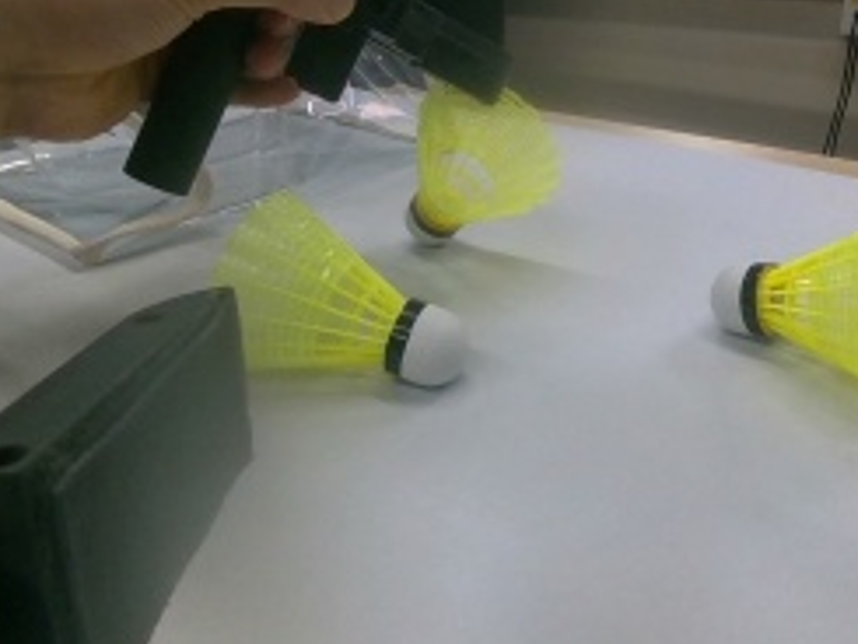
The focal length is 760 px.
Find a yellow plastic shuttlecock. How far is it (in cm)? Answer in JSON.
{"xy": [330, 320], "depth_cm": 24.5}
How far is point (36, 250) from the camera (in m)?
0.369
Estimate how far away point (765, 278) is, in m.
0.265
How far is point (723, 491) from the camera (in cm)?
20.7
